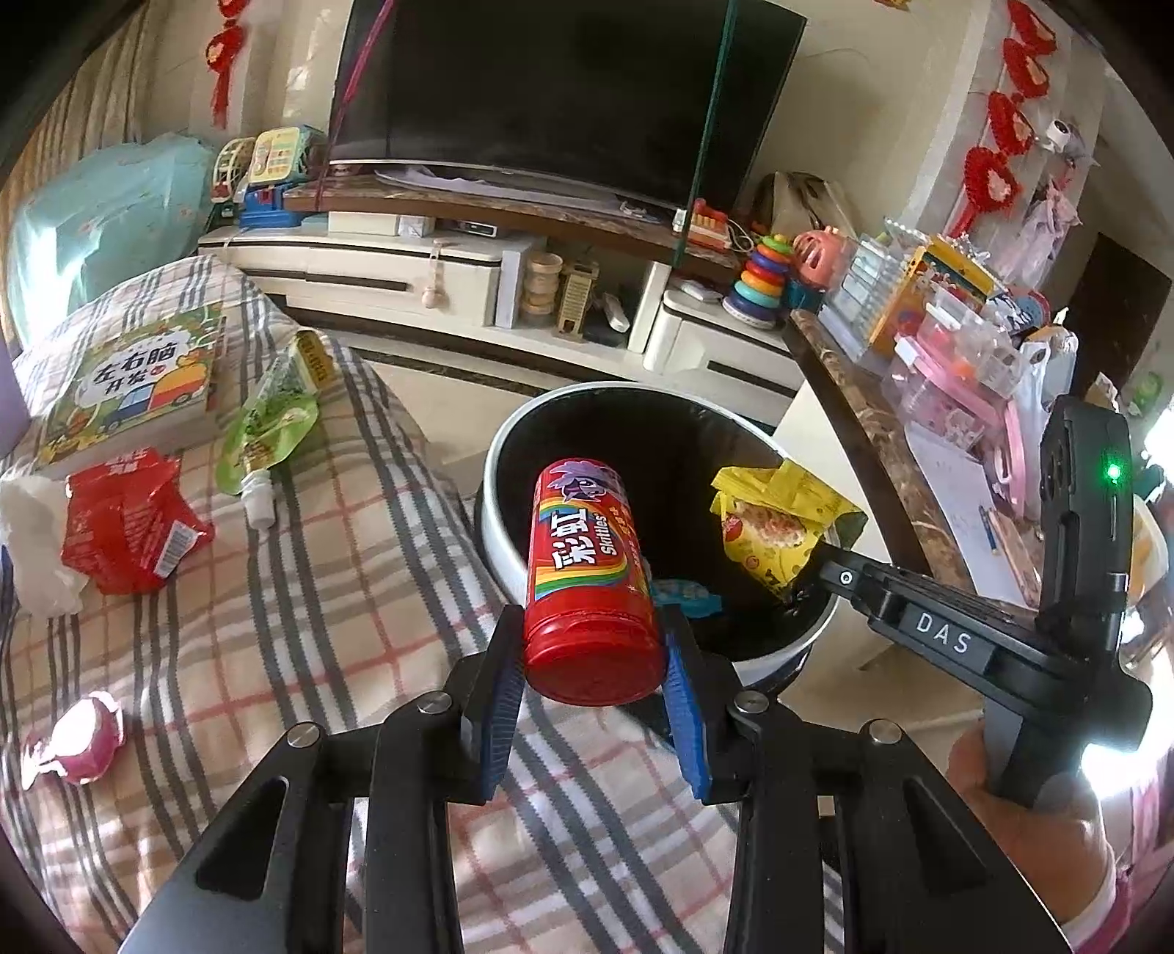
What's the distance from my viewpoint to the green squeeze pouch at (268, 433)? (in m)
Maybe 0.196 meters.

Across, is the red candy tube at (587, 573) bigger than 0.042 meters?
no

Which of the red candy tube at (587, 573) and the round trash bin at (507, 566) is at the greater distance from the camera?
The round trash bin, I'd say.

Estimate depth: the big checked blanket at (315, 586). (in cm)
Depth: 17.1 centimeters.

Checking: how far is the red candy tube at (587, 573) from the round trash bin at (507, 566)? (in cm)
I'd say 8.0 centimeters.

